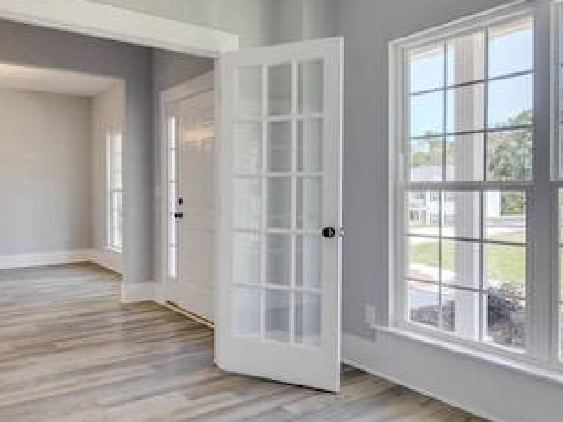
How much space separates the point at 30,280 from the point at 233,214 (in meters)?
4.40

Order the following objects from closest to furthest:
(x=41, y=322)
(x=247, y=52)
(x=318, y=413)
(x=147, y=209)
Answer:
(x=318, y=413) → (x=247, y=52) → (x=41, y=322) → (x=147, y=209)

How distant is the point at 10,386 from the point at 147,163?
291 centimetres

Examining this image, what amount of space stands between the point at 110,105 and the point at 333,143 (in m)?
5.48

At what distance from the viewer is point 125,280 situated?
17.5 ft

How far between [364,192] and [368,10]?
1.22 meters

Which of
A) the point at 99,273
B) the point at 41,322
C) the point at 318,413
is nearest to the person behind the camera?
the point at 318,413

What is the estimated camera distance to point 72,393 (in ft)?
9.62

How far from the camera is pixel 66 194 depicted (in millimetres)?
7896

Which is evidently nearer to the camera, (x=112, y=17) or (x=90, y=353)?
(x=112, y=17)

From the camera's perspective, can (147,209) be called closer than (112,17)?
No

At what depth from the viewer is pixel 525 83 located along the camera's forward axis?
2.53 metres

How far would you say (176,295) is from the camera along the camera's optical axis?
507 centimetres

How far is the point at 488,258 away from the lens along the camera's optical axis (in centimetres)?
273

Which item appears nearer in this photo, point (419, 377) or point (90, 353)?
point (419, 377)

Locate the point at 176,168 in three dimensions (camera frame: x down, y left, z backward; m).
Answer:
(-0.43, 1.07, -5.06)

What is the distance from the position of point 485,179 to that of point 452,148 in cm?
30

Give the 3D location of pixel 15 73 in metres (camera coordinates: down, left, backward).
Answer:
(-1.79, 3.46, -6.46)

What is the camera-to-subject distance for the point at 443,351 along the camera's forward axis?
2817 millimetres

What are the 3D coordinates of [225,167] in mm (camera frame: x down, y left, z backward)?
(-289, 364, -3249)

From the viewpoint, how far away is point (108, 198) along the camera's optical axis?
7.61m

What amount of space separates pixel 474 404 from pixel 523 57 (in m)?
1.85

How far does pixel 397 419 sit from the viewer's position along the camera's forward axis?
2.61 metres
